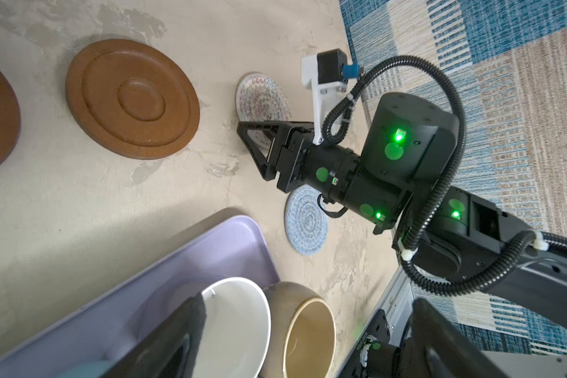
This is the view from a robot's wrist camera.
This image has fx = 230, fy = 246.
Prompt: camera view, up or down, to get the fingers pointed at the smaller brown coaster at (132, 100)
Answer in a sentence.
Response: To point right at the smaller brown coaster at (132, 100), the image-frame shift for the gripper is up.

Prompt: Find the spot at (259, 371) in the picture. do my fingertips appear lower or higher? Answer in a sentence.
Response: In the picture, the fingertips appear higher than the spot at (259, 371).

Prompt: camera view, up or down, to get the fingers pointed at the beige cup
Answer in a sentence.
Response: To point right at the beige cup, the image-frame shift for the gripper is down.

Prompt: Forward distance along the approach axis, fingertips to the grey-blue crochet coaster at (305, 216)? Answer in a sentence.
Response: Moving straight along its axis, the tool tip reaches the level of the grey-blue crochet coaster at (305, 216) after 25.9cm.

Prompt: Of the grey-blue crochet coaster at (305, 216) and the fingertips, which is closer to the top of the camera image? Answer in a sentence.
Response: The grey-blue crochet coaster at (305, 216) is nearer the top of the camera image than the fingertips.

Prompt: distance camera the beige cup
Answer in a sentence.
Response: The camera sees the beige cup at a depth of 26.8cm.

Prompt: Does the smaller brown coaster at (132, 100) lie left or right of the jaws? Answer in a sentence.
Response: The side of the gripper that the smaller brown coaster at (132, 100) is on is the left.

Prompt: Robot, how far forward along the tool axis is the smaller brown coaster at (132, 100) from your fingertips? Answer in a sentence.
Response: Along the gripper's pointing direction, the smaller brown coaster at (132, 100) lies ahead of the fingertips by 17.5cm.

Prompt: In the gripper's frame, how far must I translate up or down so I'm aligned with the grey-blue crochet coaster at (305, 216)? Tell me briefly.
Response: You'd move 14.2cm down.

